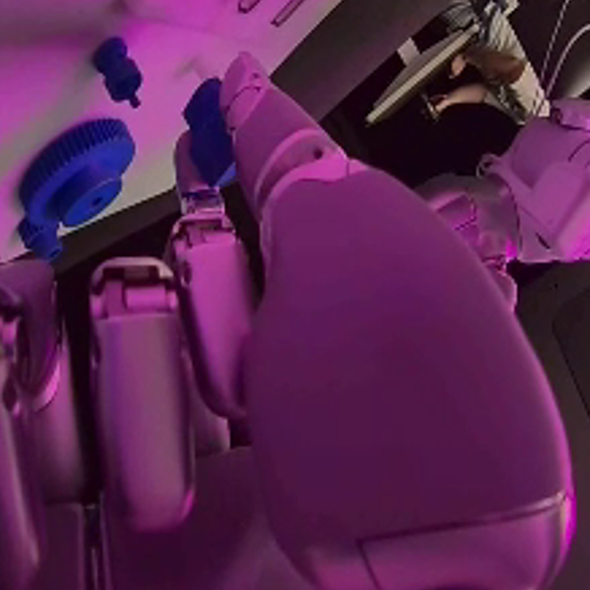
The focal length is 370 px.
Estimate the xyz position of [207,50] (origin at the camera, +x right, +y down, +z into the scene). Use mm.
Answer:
(-44, -98, 162)

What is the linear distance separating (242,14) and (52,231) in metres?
0.136

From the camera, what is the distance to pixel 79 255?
301 mm

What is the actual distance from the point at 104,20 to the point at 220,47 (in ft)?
0.272

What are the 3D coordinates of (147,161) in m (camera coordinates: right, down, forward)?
(-0.103, -0.073, 0.232)

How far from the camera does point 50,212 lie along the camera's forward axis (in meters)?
0.152

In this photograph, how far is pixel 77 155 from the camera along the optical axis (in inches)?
5.34

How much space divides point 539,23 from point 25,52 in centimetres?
155.5

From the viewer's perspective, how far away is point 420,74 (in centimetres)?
135.2

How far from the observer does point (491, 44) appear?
1.278m

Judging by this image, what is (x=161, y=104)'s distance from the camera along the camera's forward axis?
178mm

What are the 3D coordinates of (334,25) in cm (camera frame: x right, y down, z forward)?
(3.3, -17.1, 25.6)

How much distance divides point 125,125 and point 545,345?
2.511 meters

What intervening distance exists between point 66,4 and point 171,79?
87mm

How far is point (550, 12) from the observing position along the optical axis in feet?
3.185

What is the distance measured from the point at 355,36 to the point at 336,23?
82 mm

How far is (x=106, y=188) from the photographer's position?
0.523ft

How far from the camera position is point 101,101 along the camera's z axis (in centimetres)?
13.5
